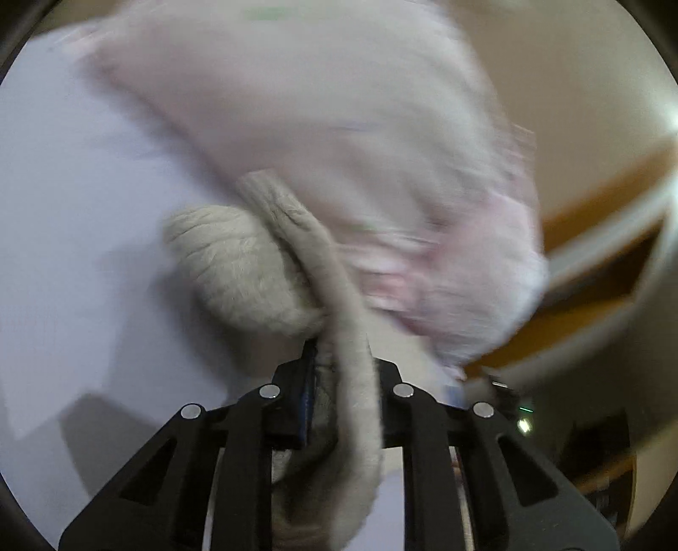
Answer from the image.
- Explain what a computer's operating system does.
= It manages the computer's hardware and lets other programs run on it.
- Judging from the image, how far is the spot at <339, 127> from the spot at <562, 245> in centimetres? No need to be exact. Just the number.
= 73
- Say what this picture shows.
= A black two-fingered gripper holds a bunched beige-grey cloth above a pale surface, with a large whitish-pink fabric item behind it.
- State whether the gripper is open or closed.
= Partly closed, holding a cloth
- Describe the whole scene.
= A black gripper at the bottom of the view pinches a soft, greyish-beige piece of fabric over a pale, smooth surface. Behind it lies a blurry, puffy whitish-pink fabric item. On the right, the background is blurred, with brown and grey shapes and a small bright light.
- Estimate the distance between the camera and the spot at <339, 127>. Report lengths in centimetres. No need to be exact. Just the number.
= 19
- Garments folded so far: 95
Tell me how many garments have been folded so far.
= 95 garments
